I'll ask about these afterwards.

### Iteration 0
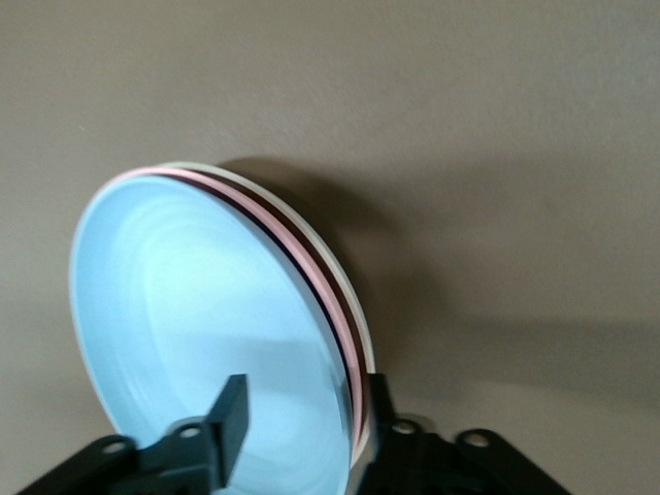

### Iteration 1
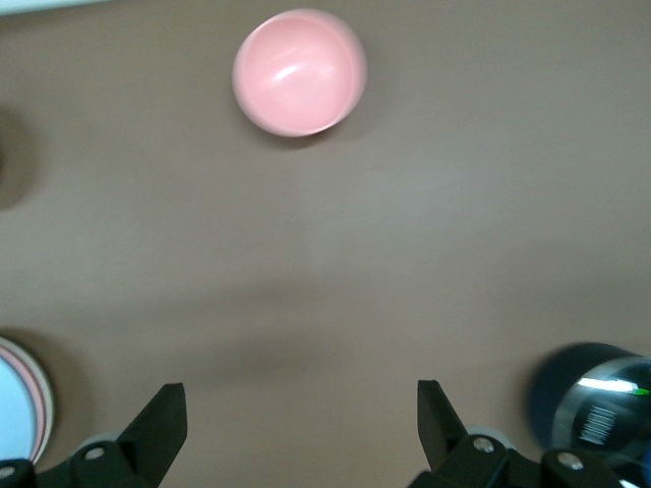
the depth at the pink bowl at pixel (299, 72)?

Around 0.476 metres.

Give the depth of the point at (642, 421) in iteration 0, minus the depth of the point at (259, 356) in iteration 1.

-0.368 metres.

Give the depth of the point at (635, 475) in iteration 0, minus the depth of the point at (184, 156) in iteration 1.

-0.349 metres.

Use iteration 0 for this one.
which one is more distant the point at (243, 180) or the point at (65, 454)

The point at (65, 454).

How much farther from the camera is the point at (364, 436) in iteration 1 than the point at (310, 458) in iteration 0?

0.321 metres.

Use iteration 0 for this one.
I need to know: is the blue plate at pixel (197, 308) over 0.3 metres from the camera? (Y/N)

N.

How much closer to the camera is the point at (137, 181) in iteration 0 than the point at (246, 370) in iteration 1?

0.338 metres.

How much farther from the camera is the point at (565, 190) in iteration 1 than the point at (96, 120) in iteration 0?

0.243 metres.

